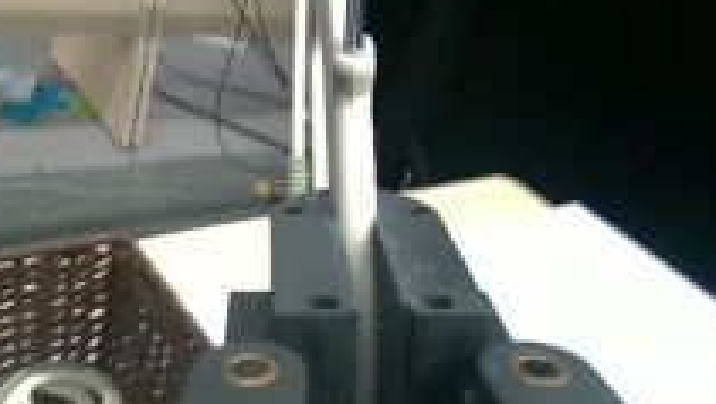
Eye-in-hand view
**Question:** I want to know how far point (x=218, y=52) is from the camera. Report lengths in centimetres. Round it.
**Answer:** Around 266 cm.

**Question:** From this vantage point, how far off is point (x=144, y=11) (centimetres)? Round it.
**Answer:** 178 cm, roughly.

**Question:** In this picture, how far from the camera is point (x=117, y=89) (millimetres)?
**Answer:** Somewhere near 1957 mm.

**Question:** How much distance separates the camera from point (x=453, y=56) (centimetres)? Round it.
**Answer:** About 170 cm from the camera.

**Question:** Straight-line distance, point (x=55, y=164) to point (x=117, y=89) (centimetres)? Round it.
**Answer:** Around 27 cm.

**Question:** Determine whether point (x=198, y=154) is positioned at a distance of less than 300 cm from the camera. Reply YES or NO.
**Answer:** YES

